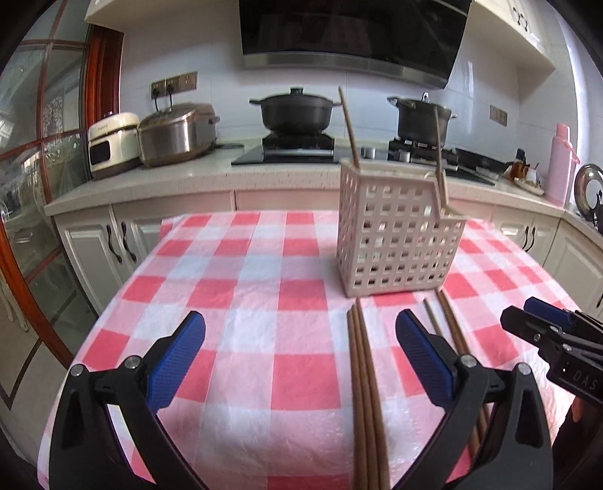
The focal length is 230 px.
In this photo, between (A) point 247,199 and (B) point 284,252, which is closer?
(B) point 284,252

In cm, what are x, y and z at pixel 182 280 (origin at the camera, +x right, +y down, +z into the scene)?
(-16.6, 4.5, 29.7)

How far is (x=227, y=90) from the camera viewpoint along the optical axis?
83.2cm

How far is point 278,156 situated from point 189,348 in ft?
1.924

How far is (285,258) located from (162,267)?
198mm

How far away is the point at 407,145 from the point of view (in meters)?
0.671

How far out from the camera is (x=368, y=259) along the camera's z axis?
0.793 feet

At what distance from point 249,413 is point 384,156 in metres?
0.689

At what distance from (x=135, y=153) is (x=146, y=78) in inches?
19.81

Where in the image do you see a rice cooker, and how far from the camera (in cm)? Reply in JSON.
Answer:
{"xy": [177, 132], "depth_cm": 59.3}

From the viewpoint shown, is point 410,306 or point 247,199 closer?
point 410,306

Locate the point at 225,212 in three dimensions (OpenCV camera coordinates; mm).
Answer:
(-172, -83, 513)

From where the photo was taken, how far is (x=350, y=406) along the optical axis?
0.154 meters

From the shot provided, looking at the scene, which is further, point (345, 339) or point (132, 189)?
point (132, 189)

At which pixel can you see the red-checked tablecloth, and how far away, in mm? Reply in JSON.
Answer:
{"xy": [245, 287], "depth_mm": 290}

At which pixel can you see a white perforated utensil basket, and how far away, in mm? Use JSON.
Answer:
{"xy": [396, 234], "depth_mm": 227}

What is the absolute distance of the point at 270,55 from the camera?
68.1 cm

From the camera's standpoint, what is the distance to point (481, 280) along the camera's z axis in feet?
0.948

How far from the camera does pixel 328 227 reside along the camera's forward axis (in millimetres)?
445

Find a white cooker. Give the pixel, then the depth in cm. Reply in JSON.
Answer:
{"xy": [113, 143], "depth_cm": 58.1}

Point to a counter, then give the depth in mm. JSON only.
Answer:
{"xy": [158, 181], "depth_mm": 451}

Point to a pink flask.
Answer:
(560, 162)

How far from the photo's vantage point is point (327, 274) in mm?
313
